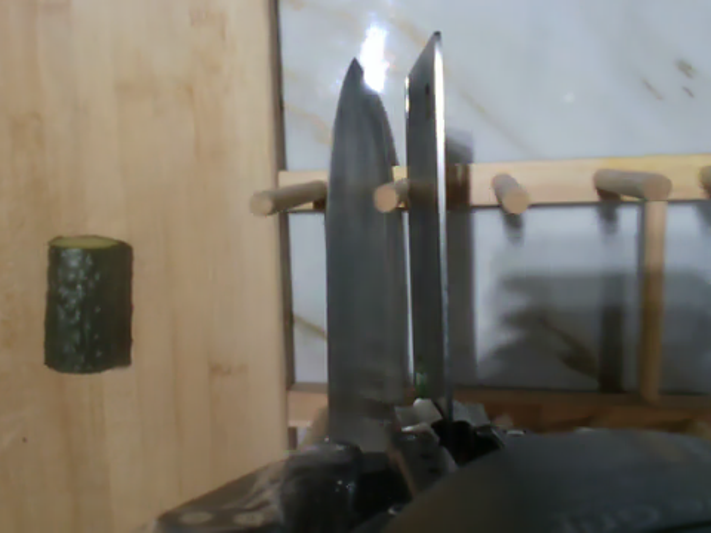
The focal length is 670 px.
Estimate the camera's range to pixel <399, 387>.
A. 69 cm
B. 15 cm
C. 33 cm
C

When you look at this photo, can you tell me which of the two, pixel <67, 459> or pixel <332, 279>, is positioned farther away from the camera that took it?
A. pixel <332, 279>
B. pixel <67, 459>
B

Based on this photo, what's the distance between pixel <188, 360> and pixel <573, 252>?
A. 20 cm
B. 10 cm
A

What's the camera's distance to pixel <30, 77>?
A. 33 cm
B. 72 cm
A

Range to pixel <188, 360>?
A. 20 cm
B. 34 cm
B

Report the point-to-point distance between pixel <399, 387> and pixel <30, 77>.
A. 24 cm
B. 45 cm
A

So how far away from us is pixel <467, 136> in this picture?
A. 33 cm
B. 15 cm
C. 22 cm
A

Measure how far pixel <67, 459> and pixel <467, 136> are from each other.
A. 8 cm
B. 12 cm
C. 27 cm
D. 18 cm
C

